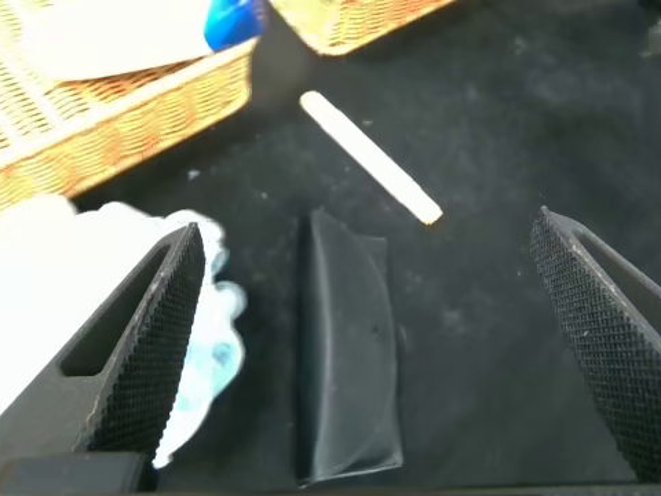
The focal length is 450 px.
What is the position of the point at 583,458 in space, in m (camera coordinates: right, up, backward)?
(0.184, -0.153, -0.322)

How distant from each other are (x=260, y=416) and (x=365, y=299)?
0.10 meters

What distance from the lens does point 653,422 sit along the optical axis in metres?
0.07

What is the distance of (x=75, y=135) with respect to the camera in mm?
271

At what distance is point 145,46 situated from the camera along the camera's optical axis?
30.3 cm

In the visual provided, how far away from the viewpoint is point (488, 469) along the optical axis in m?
0.30

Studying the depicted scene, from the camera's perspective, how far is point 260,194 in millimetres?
348

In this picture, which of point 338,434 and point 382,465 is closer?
point 338,434

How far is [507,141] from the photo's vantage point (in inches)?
16.84

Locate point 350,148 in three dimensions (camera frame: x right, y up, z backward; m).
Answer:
(0.017, 0.084, -0.376)

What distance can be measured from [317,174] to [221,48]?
11.7 cm

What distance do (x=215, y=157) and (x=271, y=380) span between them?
17.7cm

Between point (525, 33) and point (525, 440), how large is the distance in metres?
0.43

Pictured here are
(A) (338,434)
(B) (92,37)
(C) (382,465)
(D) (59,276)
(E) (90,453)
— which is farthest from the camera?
(B) (92,37)

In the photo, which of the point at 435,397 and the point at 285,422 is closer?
the point at 285,422

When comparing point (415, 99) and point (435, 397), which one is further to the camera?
point (415, 99)

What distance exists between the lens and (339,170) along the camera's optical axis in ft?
1.22

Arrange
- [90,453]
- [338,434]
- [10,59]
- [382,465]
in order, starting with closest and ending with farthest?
[90,453] → [338,434] → [382,465] → [10,59]

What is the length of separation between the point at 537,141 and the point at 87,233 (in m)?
0.40

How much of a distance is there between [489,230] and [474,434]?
16.6 cm

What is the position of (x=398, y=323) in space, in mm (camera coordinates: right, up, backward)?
(51, -56, -331)

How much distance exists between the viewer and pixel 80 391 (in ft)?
0.23

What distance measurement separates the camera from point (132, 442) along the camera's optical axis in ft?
0.26
